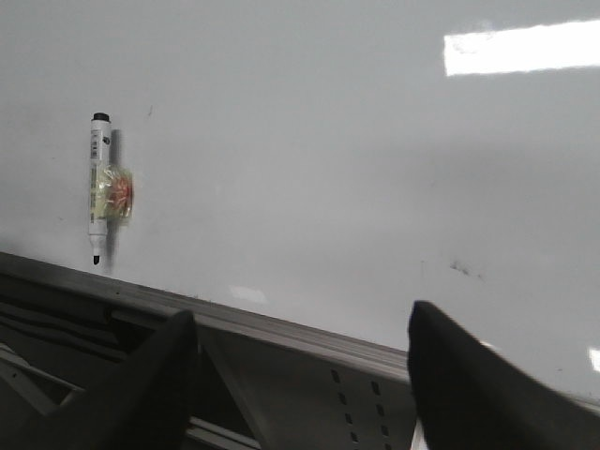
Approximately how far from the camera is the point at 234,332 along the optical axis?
1.142 feet

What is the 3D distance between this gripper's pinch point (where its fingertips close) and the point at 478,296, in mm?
197

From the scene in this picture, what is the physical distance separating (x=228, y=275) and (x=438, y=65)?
0.699 feet

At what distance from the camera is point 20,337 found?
0.760 metres

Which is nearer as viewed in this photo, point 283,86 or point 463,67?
point 463,67

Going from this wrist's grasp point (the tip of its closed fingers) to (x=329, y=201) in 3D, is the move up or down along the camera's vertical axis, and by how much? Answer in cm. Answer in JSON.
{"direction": "up", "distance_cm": 4.2}

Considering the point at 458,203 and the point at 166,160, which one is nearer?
the point at 458,203

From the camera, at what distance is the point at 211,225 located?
0.366 meters

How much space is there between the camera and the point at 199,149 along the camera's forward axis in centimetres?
38.0

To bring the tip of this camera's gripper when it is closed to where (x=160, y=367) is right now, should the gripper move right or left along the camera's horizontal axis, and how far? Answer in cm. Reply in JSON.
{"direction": "left", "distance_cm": 2.7}

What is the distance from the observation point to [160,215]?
0.389 metres

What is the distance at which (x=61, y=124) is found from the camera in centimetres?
45.1

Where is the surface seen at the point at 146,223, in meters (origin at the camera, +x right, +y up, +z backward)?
(-0.134, -0.007, -0.394)

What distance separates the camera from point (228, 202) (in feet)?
1.187

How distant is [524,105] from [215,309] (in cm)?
25.7

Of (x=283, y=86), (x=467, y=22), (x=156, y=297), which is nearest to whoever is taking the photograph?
(x=467, y=22)

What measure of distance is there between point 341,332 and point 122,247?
210 millimetres

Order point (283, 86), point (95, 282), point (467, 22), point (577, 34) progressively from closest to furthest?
point (577, 34)
point (467, 22)
point (283, 86)
point (95, 282)

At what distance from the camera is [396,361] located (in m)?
0.298

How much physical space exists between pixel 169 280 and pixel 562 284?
283 mm

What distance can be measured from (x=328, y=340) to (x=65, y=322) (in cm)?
46.3

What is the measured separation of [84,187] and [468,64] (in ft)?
1.125

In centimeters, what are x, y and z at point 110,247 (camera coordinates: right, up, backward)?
(-17.1, -2.9, -40.8)

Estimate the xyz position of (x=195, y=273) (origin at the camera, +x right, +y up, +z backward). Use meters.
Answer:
(-0.087, -0.046, -0.368)

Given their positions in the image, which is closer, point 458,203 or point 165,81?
point 458,203

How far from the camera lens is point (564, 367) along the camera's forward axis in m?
0.261

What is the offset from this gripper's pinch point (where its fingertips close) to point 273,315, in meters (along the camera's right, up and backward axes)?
(-0.023, -0.042, -0.219)
